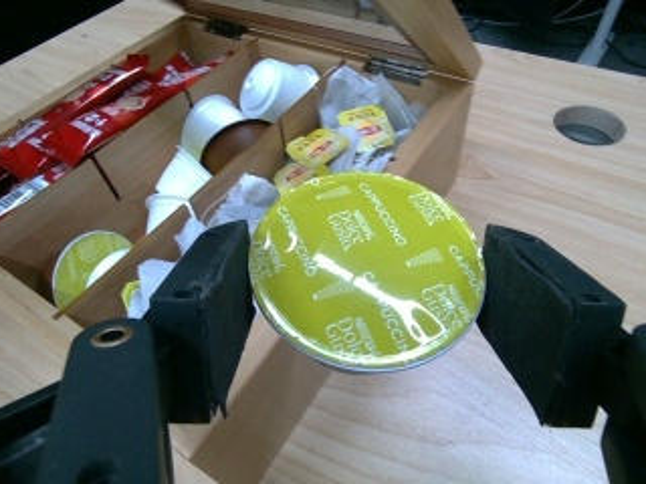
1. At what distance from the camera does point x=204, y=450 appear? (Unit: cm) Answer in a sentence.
That's 13.7 cm.
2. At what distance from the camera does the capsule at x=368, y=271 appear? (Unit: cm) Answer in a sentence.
That's 8.6 cm.
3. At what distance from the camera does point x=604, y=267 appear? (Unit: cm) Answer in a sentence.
That's 24.6 cm.
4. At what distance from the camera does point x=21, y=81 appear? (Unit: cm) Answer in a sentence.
That's 43.6 cm.
